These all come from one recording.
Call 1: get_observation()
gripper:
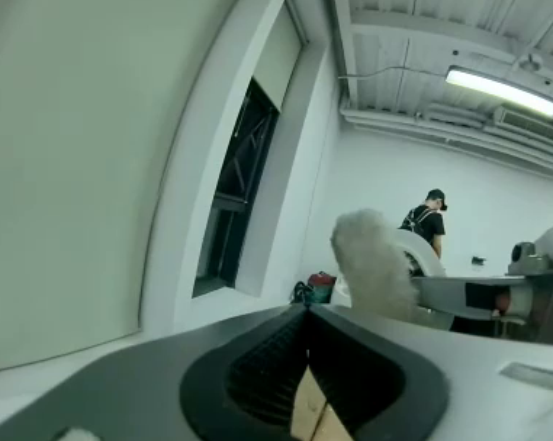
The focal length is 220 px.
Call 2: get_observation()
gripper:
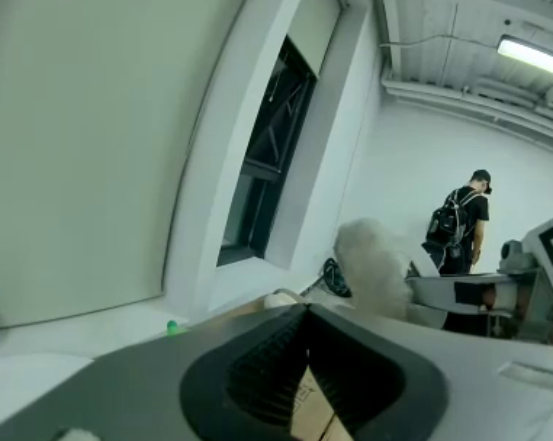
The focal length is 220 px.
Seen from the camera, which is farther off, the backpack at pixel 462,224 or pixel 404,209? I'd go with pixel 404,209.
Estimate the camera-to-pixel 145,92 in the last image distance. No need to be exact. Around 0.6 metres.
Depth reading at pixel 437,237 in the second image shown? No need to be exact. Its depth is about 1.7 metres.
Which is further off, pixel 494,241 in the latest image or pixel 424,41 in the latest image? Pixel 494,241 in the latest image is more distant.
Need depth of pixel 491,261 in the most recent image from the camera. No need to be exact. Maybe 1.9 metres.
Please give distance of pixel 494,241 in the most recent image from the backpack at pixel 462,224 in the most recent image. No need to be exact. About 1.1 metres apart.
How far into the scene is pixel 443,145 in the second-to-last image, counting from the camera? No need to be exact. 2.4 metres, roughly.
